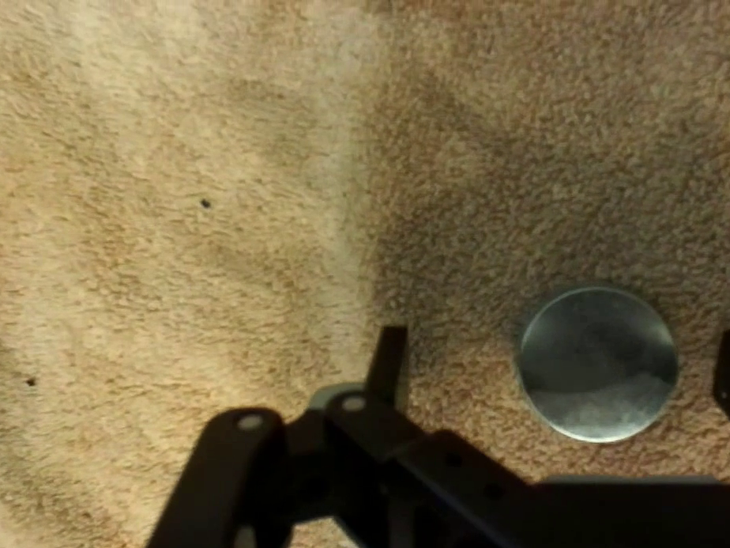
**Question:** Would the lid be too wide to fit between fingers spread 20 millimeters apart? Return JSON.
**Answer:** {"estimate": true}

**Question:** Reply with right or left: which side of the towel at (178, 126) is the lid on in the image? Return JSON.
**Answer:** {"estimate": "right"}

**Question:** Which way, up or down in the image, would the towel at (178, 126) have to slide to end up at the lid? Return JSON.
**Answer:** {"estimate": "down"}

